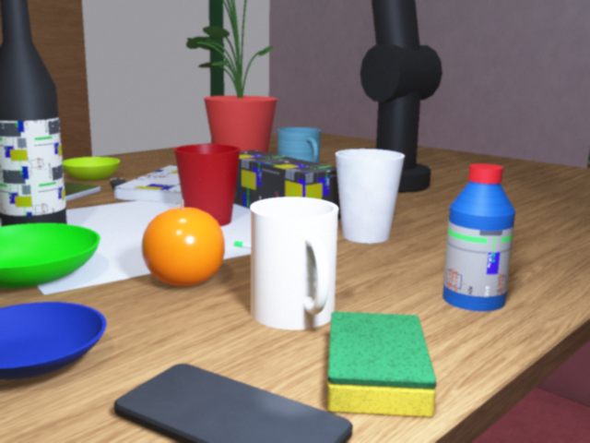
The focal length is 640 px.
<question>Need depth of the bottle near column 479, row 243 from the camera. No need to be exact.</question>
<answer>585 mm</answer>
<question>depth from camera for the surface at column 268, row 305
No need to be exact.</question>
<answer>557 mm</answer>
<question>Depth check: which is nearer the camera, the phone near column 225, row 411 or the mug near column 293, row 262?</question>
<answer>the phone</answer>
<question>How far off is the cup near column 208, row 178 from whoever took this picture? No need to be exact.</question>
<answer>835 mm</answer>
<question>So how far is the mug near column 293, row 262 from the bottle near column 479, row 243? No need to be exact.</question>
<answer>176 mm</answer>
